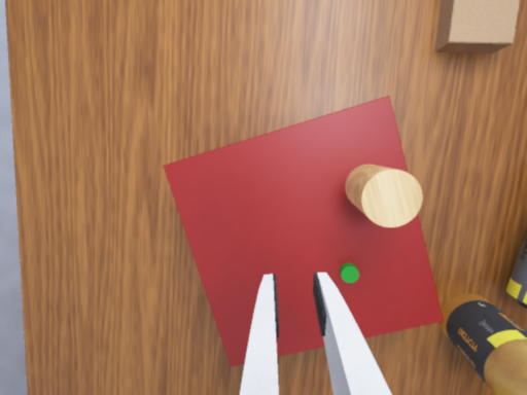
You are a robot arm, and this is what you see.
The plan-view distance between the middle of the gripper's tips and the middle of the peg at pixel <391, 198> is 6 cm.
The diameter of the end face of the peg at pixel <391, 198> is 4 cm.
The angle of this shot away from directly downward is 10°.
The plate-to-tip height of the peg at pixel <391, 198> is 6 cm.
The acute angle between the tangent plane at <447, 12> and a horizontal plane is 90°.
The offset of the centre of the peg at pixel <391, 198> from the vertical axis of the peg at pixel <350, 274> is 7 cm.
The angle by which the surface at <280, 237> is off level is 0°.
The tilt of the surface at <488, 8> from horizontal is 0°.
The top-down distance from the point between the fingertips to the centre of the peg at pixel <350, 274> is 6 cm.
